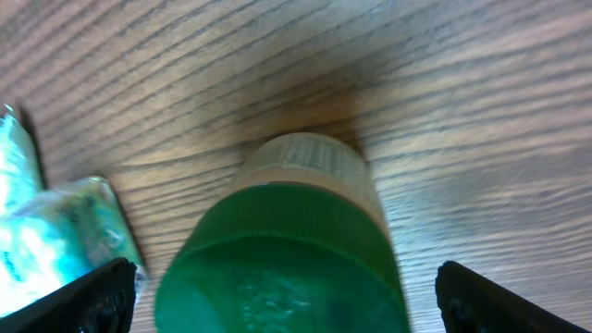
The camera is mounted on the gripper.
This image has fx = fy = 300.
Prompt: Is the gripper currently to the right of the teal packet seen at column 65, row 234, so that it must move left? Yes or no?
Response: Yes

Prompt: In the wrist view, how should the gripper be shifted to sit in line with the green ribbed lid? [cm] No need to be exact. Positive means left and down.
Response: (+0, -2)

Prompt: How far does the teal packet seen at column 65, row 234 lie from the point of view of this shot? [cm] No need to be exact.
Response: 13

